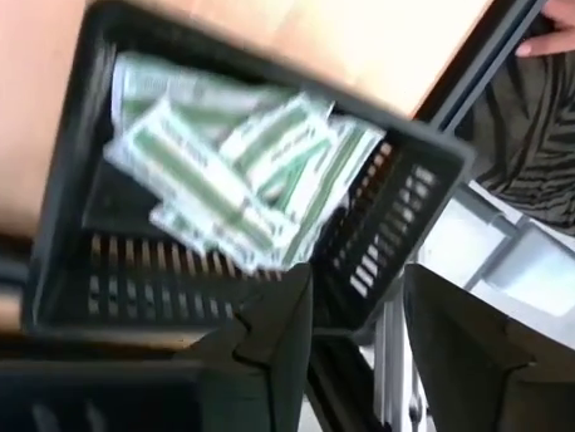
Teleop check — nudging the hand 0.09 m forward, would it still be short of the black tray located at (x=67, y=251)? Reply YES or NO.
NO
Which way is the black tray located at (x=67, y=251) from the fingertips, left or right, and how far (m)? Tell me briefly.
Something like 0.111 m to the left.
